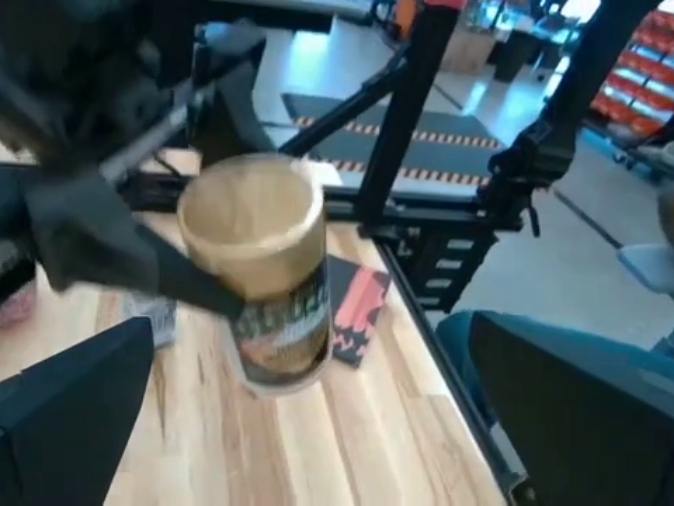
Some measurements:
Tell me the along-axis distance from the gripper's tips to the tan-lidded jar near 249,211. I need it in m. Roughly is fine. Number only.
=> 0.09
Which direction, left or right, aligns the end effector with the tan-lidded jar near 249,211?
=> left
